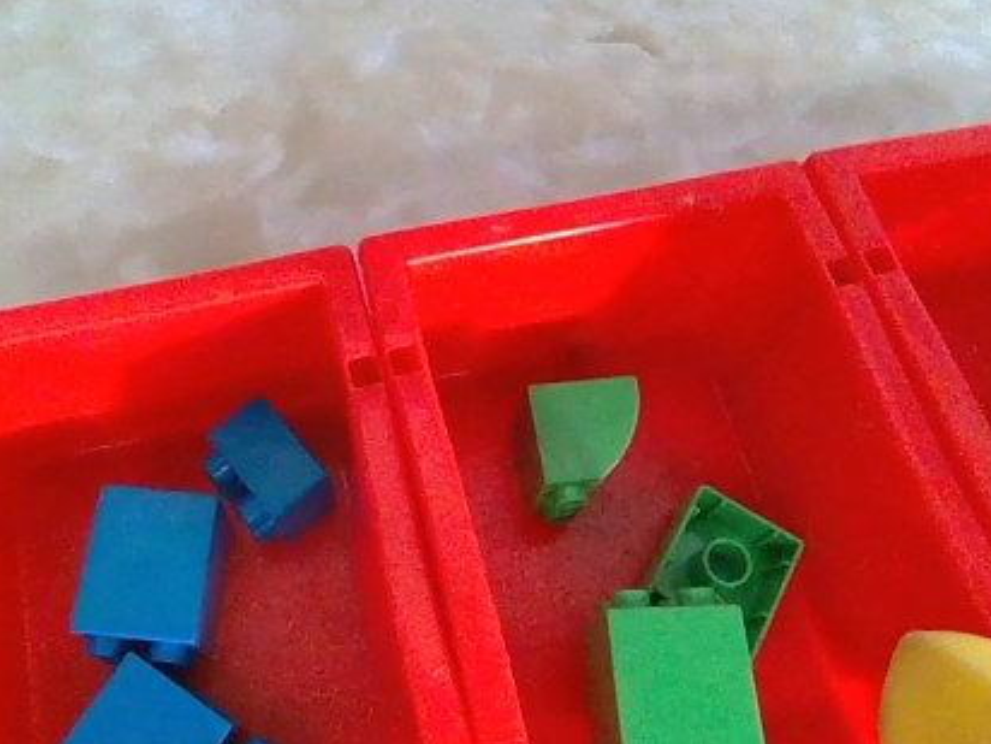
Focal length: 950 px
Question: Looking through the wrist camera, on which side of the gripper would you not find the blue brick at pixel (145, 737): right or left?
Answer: right

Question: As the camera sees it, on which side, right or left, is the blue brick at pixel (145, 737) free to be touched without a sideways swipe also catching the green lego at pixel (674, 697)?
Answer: left

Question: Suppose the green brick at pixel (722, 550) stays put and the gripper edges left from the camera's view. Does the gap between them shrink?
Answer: no

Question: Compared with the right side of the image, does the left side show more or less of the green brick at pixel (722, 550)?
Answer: less

